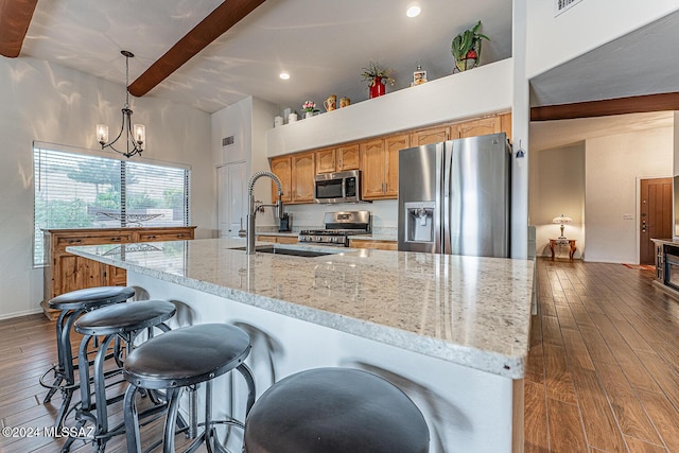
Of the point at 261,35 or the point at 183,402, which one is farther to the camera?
the point at 261,35

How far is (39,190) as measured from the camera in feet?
11.9

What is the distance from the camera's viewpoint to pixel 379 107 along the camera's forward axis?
3.69 metres

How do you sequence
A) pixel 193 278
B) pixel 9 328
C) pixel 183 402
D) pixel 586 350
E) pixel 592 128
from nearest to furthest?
pixel 193 278 → pixel 183 402 → pixel 586 350 → pixel 9 328 → pixel 592 128

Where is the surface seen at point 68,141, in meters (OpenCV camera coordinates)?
(-3.42, -1.07, 3.78)

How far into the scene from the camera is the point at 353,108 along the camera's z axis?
3.93 meters

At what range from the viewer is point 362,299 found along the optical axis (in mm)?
721

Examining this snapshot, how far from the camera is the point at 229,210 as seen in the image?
5.10 meters

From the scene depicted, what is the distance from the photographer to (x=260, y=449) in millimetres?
591

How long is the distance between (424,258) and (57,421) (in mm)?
2152

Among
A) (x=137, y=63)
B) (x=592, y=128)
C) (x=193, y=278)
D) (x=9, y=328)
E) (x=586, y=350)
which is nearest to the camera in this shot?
(x=193, y=278)

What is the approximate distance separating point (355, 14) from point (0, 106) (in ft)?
13.2

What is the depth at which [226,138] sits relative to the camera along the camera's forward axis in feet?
16.6

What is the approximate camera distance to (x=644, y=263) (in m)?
6.75

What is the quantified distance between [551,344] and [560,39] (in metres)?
2.52

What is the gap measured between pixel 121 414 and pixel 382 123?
352 centimetres

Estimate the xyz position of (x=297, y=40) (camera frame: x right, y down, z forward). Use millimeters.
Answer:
(-442, -1956, 3162)

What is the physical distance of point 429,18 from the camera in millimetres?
2793

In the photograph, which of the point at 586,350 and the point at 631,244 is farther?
the point at 631,244

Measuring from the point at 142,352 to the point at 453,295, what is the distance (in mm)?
1002

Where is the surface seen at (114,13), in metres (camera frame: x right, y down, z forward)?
(-2.05, -1.93, 2.72)

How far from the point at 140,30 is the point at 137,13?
280mm

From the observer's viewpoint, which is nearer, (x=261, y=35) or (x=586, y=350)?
(x=586, y=350)
